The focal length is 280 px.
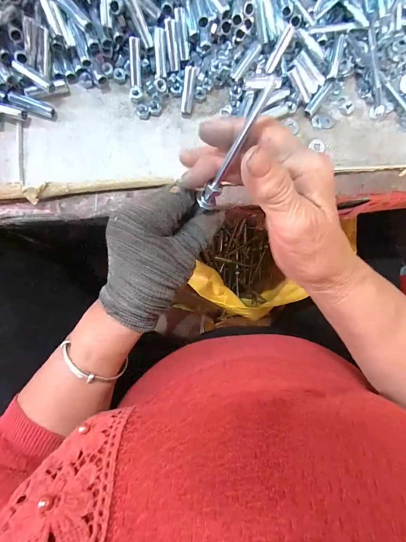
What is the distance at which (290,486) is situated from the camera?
160mm

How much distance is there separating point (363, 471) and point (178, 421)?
0.389 feet

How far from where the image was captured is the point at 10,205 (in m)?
0.294

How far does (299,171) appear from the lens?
18.0 centimetres

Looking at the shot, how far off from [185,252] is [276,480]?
0.160 meters

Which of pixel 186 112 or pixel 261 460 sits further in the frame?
pixel 186 112

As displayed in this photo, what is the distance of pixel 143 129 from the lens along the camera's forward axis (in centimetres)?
31.1

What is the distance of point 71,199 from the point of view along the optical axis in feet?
0.984

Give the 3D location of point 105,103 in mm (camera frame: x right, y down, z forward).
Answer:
(-106, -182, 309)

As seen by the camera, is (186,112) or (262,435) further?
(186,112)

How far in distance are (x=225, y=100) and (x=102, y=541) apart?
38.0 cm

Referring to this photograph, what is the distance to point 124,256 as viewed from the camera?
21.6 centimetres

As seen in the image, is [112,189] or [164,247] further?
[112,189]

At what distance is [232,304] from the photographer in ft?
1.259

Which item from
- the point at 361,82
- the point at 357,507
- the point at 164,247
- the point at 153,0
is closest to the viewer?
the point at 357,507

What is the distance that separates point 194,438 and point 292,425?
69 mm

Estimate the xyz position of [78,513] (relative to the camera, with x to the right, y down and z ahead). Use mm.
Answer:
(-68, 133, 155)

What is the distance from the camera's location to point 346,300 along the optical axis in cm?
21.9

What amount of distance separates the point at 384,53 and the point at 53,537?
50.2 centimetres

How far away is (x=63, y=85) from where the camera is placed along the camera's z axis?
30.1 centimetres

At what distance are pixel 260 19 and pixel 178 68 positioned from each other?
0.095 meters

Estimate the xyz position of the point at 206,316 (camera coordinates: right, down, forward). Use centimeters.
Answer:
(0.5, 7.3, 45.6)

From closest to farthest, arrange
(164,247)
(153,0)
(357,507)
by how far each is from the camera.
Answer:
1. (357,507)
2. (164,247)
3. (153,0)
